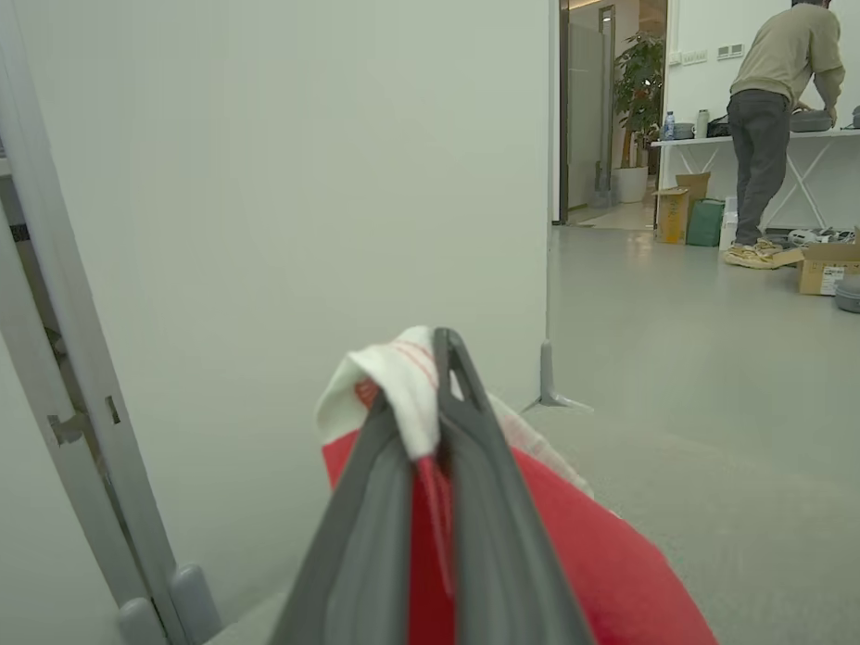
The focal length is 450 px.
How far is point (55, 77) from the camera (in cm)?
41.9
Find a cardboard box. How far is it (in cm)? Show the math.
Position in the image: (673, 197)
Endpoints: (672, 188), (672, 243)
Size in the image = 243 − 188 = 55 px
Real size ≈ 37.9 cm
Depth = focal length × real size / size in the image = 450 × 37.9 / 55 = 310.1 cm
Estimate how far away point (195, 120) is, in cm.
51.5
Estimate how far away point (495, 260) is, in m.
0.987
